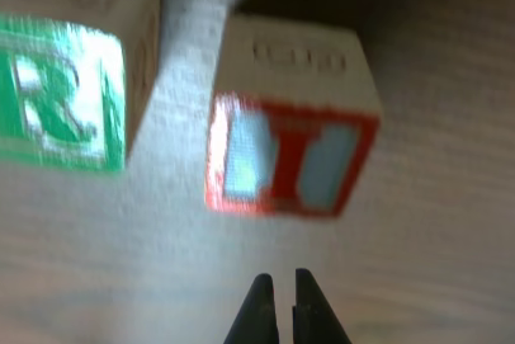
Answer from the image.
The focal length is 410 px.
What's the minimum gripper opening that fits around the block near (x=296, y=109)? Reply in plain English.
About 1.1 inches.
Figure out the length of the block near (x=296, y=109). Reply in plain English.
Estimated 1.6 inches.
